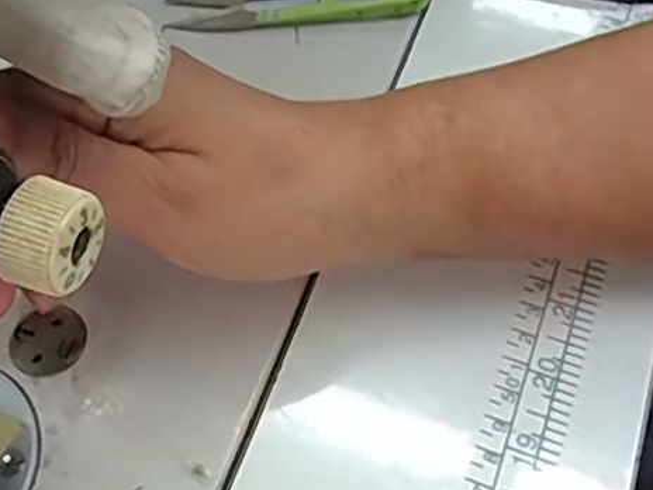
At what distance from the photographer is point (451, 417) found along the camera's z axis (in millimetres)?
260

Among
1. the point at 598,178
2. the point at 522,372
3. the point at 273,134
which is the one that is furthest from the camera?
the point at 522,372

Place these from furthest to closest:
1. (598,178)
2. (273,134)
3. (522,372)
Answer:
(522,372)
(598,178)
(273,134)

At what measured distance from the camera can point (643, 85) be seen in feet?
0.80

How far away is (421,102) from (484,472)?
0.11m

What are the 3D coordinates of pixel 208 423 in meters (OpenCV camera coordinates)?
(-0.035, 0.053, 0.259)

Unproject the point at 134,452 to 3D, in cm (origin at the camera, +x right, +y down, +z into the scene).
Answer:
(-5.7, 6.2, 25.6)

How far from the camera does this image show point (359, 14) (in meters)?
0.33

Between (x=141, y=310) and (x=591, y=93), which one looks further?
(x=141, y=310)

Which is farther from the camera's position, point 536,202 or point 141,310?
point 141,310

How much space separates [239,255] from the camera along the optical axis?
0.22 metres

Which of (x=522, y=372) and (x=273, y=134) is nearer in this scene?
(x=273, y=134)

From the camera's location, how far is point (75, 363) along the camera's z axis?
27.0 centimetres

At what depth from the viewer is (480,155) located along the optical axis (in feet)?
0.77

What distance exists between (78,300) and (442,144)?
0.428 feet

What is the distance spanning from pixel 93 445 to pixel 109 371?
0.02m

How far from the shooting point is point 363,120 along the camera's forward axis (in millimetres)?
237

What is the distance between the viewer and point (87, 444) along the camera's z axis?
10.14 inches

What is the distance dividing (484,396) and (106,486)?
0.379ft

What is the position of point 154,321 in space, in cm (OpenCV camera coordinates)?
(-5.5, 2.4, 27.3)

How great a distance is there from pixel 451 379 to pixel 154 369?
0.09 m

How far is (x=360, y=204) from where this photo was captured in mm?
227
